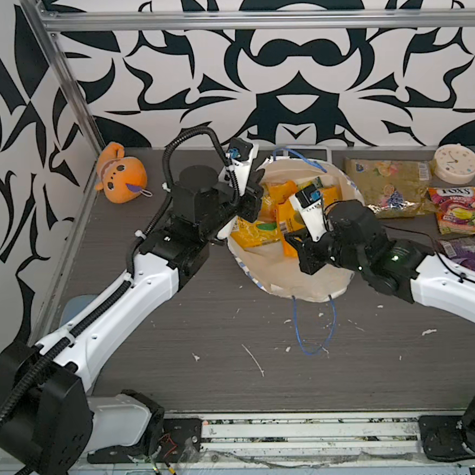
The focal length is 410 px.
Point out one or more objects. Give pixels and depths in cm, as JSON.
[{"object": "pink round timer clock", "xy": [455, 164], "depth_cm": 116.8}, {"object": "aluminium base rail", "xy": [268, 454], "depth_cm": 74.2}, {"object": "orange plush toy", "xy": [122, 177], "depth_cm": 105.2}]
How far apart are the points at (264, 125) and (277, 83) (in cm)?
14.8
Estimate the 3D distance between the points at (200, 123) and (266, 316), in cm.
60.3
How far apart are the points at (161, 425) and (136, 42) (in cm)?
84.0
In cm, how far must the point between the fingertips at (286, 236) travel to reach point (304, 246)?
11.3
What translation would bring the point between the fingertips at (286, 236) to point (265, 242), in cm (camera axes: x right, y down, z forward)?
-4.7, 3.7, 20.1
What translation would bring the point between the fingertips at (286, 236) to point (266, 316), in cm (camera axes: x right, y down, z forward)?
-4.2, 18.8, 10.6
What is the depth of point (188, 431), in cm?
75.8
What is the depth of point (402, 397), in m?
0.808
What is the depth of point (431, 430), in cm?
75.6
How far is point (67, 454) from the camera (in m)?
0.443
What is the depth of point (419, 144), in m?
1.276
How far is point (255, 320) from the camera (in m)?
0.908
